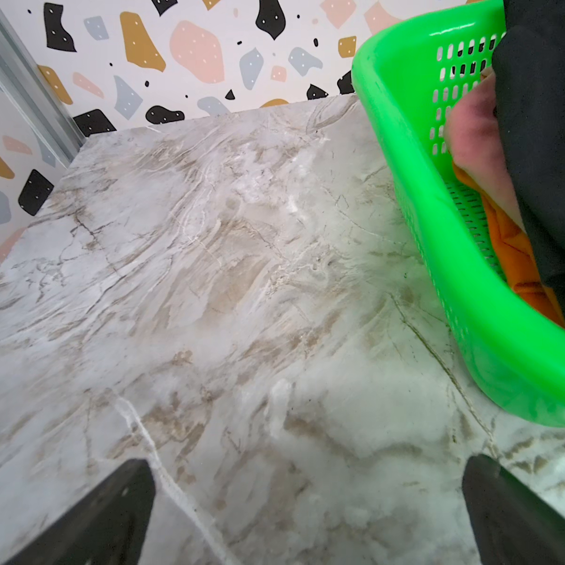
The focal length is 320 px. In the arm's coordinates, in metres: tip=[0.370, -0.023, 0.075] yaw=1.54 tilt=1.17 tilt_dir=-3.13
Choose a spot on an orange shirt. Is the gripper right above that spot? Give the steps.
Orange shirt: at (517, 255)
Where the gripper would land: (327, 503)
Offset right in the image ~ 0.116 m
Offset up in the image ~ 0.110 m
Image right, in the arm's axes = (cos(yaw), sin(yaw)) = (cos(1.54), sin(1.54)) = (0.031, 1.000)
Image up, in the arm's axes = (-sin(yaw), cos(yaw)) = (-1.000, 0.031)
Move = offset right * image right + offset up * image up = 0.116 * (0.031, 1.000) + 0.110 * (-1.000, 0.031) = (-0.106, 0.119) m
Goal = tip + move = (0.370, -0.023) + (-0.106, 0.119) = (0.264, 0.096) m
Length of the move = sqrt((-0.106)**2 + 0.119**2) = 0.159 m
Lined up (within 0.02 m)? 0.159 >= 0.02, so no
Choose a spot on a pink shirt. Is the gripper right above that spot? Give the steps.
Pink shirt: at (477, 147)
Where the gripper would land: (327, 503)
Offset right in the image ~ 0.104 m
Offset up in the image ~ 0.169 m
Image right, in the arm's axes = (cos(yaw), sin(yaw)) = (cos(1.54), sin(1.54)) = (0.031, 1.000)
Image up, in the arm's axes = (-sin(yaw), cos(yaw)) = (-1.000, 0.031)
Move = offset right * image right + offset up * image up = 0.104 * (0.031, 1.000) + 0.169 * (-1.000, 0.031) = (-0.166, 0.109) m
Goal = tip + move = (0.370, -0.023) + (-0.166, 0.109) = (0.204, 0.086) m
Length of the move = sqrt((-0.166)**2 + 0.109**2) = 0.199 m
Lined up (within 0.02 m)? 0.199 >= 0.02, so no
